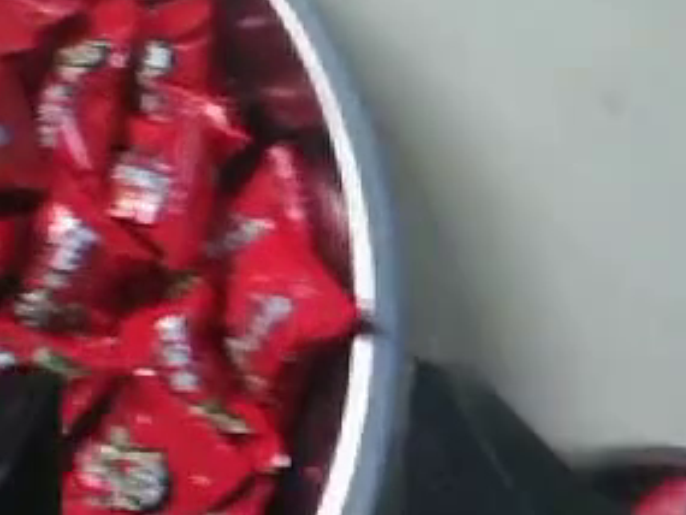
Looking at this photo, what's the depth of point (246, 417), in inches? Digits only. 8.9
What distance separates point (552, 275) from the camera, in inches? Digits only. 10.2
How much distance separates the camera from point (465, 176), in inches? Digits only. 10.4
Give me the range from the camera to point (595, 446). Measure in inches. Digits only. 9.9
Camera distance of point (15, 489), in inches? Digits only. 3.8
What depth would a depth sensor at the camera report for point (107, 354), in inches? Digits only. 9.1
